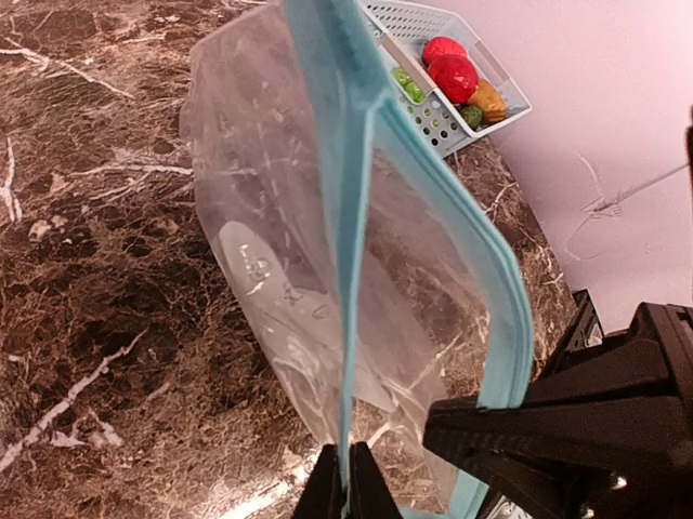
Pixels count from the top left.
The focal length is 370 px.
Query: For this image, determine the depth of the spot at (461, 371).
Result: 33.1 cm
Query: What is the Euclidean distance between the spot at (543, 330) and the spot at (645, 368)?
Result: 40.8 cm
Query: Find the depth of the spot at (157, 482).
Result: 17.3 cm
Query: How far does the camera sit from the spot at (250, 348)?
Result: 23.7 cm
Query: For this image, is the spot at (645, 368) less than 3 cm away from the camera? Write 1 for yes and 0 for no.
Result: 0
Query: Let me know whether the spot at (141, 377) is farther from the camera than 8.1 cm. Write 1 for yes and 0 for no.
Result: 1
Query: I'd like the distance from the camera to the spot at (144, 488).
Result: 16.8 cm
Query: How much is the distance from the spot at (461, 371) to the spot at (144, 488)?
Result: 28.5 cm
